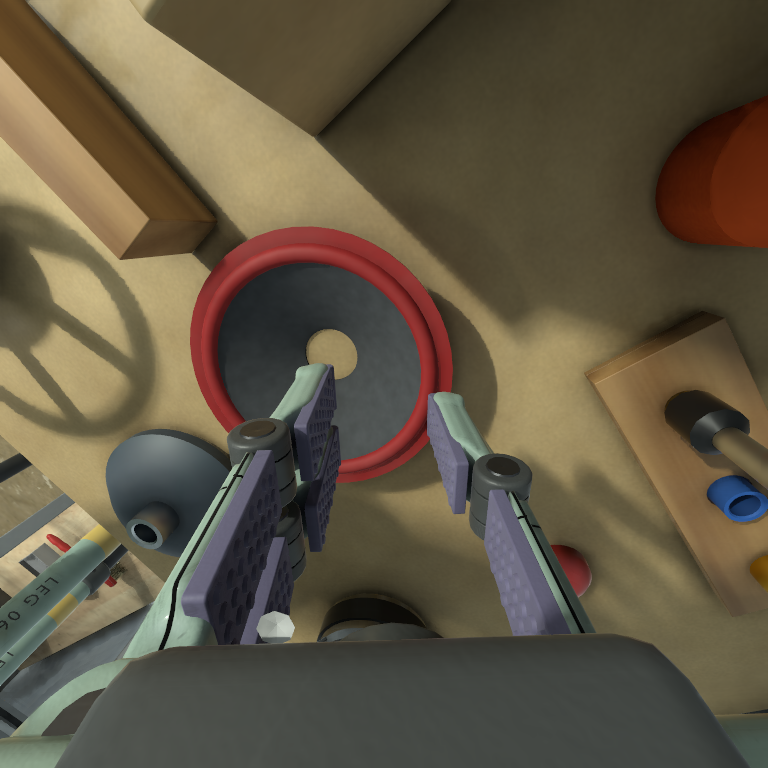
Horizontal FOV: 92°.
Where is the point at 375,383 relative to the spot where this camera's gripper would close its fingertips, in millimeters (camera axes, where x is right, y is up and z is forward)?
(-5, 19, 115)

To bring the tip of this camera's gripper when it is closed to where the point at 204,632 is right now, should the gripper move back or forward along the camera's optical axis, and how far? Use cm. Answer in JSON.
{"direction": "back", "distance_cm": 8.0}

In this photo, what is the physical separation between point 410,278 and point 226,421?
0.510ft

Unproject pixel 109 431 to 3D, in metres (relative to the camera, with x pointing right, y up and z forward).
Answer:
(-0.234, -0.041, 0.316)

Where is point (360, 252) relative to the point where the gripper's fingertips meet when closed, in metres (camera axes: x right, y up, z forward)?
(-0.012, 0.089, 0.064)

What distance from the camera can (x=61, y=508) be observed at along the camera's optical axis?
113.3cm

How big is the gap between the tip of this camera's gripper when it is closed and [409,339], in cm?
9.4

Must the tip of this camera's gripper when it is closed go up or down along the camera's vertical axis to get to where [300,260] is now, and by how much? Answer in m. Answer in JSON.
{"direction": "up", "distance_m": 0.085}

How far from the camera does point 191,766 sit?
16 millimetres

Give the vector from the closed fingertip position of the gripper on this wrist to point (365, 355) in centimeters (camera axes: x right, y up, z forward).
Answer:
(-1.2, 3.8, 11.6)

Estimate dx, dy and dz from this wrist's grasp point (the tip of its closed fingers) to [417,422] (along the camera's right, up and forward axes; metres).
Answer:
(0.021, -0.004, 0.093)

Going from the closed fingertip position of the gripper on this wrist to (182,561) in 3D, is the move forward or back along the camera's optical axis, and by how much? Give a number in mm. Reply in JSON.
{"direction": "back", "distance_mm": 70}

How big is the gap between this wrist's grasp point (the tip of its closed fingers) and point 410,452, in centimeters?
11.2

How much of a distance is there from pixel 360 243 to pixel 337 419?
0.118 meters

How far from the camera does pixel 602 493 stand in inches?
10.57

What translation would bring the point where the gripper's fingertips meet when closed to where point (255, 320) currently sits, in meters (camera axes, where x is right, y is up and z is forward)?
(-0.080, 0.059, 0.100)

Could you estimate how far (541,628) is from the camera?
61mm

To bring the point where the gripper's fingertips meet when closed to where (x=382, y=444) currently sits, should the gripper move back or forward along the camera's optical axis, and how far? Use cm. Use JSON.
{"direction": "forward", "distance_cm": 10.9}

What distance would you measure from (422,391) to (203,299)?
5.53 inches

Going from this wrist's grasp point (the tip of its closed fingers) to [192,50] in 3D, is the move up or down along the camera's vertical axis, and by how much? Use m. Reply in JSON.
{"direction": "up", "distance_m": 0.115}
